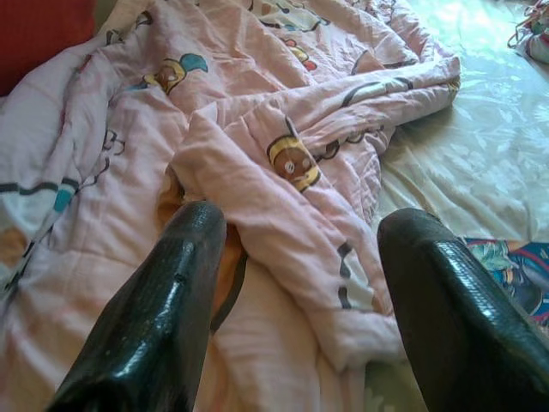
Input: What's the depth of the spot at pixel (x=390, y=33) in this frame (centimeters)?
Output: 77.3 centimetres or so.
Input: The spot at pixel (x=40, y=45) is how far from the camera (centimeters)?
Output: About 46.5 centimetres from the camera.
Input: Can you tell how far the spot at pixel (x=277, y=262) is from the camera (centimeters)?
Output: About 30.3 centimetres from the camera.
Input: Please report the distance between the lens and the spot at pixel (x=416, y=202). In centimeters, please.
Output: Roughly 48.3 centimetres.
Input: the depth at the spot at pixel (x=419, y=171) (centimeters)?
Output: The camera is 52.5 centimetres from the spot at pixel (x=419, y=171).
